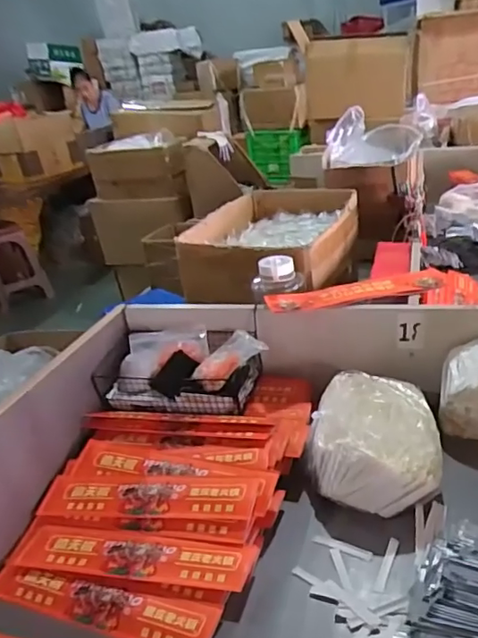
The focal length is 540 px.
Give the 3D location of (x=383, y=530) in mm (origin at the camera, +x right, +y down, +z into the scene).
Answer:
(206, 302, 719)

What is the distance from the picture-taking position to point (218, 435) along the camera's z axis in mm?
870

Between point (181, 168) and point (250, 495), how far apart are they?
220.0 cm

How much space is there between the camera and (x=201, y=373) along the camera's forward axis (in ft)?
3.078

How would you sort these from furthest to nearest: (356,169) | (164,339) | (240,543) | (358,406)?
(356,169) → (164,339) → (358,406) → (240,543)

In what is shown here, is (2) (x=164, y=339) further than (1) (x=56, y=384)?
Yes

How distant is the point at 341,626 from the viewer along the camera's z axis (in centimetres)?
59.7

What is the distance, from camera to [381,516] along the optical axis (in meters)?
0.735

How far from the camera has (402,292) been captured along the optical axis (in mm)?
964

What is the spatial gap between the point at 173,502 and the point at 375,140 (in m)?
1.352

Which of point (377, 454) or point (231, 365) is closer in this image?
point (377, 454)

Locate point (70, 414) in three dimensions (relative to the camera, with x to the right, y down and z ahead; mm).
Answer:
(-299, 177, 998)

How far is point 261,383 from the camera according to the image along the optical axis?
1010 millimetres

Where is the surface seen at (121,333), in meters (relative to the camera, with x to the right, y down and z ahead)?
(-0.216, 0.036, 1.066)

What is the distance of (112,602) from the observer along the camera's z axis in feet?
2.236

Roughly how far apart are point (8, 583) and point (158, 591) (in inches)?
8.96

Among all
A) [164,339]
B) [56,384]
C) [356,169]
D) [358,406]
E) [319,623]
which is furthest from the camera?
[356,169]

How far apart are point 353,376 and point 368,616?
1.362 feet

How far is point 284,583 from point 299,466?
20.5 centimetres

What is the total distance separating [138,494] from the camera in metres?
0.802

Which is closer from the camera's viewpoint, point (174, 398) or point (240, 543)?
point (240, 543)

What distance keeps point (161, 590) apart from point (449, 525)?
40.9 centimetres

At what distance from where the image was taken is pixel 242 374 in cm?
96.3
